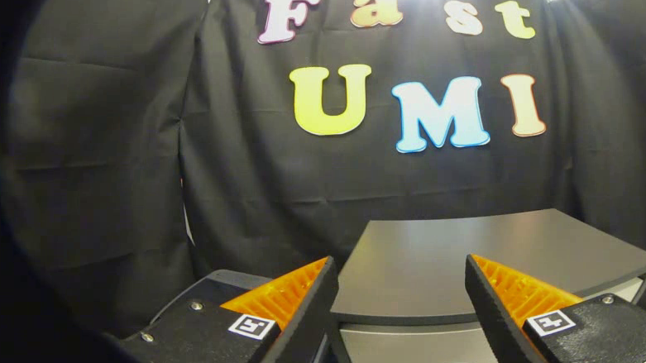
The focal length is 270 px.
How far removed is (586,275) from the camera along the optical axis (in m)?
0.156

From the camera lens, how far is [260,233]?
1042mm

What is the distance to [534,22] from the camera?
0.724 metres

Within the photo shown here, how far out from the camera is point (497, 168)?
32.93 inches

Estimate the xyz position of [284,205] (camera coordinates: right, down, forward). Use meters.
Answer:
(-0.152, 0.106, 1.037)

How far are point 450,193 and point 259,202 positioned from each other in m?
0.722

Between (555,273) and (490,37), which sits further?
(490,37)

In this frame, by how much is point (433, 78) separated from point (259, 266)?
1.091 m

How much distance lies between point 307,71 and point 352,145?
39.6 centimetres

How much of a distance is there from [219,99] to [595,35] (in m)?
1.562

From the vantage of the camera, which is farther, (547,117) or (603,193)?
(547,117)

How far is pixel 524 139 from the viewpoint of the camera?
79.2cm

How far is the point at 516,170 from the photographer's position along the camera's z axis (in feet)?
2.665

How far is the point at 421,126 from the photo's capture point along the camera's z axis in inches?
36.33

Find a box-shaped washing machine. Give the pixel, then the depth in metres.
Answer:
(447, 252), 0.319 metres

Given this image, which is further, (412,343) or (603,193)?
(603,193)

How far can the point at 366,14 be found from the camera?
0.962m

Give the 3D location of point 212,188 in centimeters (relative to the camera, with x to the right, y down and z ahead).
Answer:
(-44.8, 4.6, 103.3)
